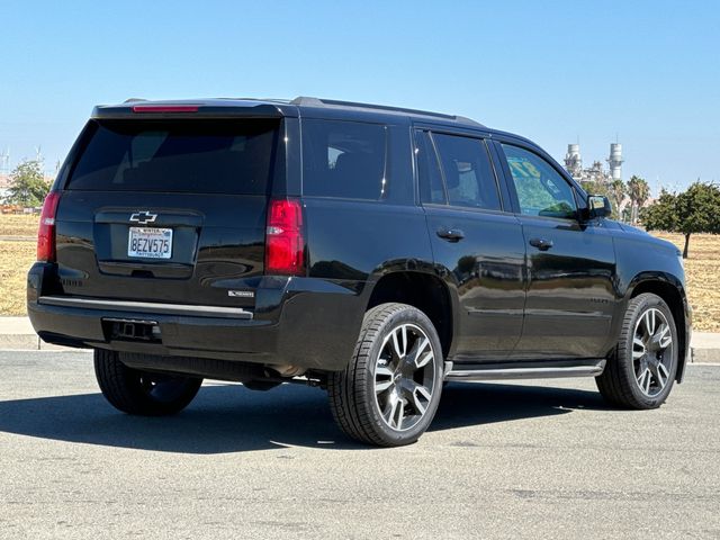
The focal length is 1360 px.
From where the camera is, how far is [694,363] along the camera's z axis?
1394 centimetres

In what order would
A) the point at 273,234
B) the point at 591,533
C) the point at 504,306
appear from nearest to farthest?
the point at 591,533 → the point at 273,234 → the point at 504,306

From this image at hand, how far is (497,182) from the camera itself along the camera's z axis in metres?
8.62

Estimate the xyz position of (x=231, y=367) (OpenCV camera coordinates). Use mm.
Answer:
(-696, 526, 7355)

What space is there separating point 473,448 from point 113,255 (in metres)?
2.31

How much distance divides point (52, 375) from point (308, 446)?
4.19 metres

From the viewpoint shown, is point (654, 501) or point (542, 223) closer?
point (654, 501)

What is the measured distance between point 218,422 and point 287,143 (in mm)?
2205

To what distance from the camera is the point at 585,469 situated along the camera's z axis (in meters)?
7.10

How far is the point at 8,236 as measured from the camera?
6388cm

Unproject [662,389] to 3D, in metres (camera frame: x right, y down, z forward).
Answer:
(2.19, 0.87, 9.87)

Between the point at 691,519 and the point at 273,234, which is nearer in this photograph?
the point at 691,519

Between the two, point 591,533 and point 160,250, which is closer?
point 591,533

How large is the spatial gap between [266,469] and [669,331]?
421 centimetres

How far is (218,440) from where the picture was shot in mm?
7824

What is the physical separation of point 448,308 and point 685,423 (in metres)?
2.10

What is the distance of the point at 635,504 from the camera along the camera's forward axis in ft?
20.2

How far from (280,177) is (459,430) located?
2.29m

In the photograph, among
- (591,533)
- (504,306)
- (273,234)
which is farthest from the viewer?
(504,306)

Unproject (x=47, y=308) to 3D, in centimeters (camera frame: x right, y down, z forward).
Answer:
(-178, 22, 777)

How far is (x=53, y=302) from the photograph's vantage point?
25.5 feet

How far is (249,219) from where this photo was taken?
715cm

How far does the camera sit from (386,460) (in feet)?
23.7
